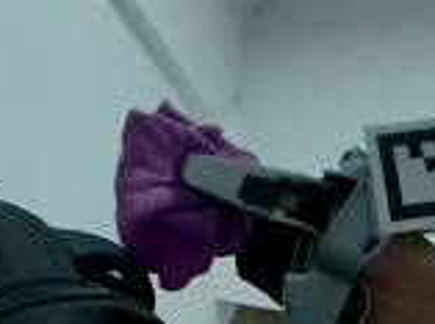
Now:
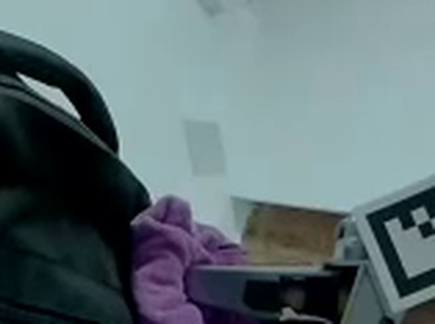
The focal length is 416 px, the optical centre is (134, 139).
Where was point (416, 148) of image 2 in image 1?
hidden
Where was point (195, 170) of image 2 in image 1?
hidden
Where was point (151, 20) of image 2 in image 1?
hidden
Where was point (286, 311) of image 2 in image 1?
moved
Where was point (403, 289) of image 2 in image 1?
moved
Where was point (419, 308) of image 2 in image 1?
moved
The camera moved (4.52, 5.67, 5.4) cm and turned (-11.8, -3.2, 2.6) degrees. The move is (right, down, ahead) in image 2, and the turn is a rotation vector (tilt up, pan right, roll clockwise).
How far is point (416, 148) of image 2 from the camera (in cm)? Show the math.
In image 1: hidden, so can't triangulate
Depth by eye ≈ 126.4 cm
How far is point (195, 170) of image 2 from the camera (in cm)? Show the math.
In image 1: hidden, so can't triangulate
Depth by eye ≈ 161.8 cm
